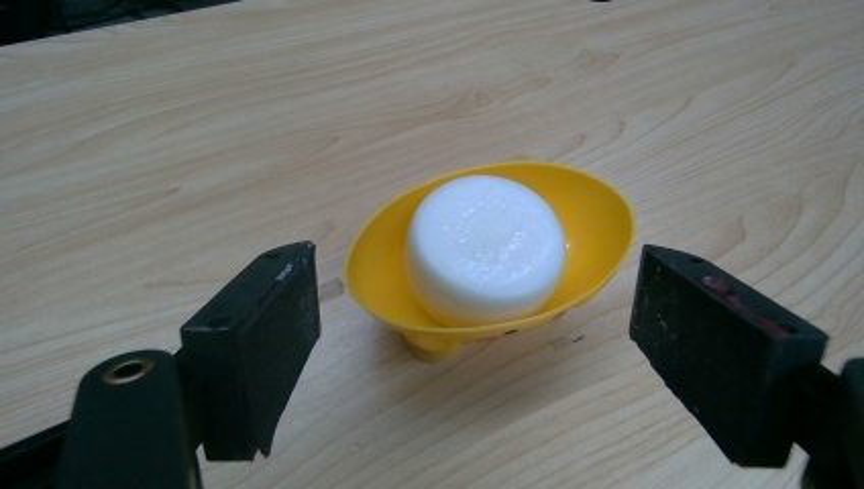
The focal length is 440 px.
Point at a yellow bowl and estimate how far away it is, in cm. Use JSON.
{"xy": [591, 208], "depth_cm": 20.6}
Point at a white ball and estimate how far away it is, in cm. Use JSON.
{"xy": [488, 245], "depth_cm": 17.3}
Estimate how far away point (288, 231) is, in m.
0.245
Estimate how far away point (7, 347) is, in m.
0.204
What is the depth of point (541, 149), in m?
0.288
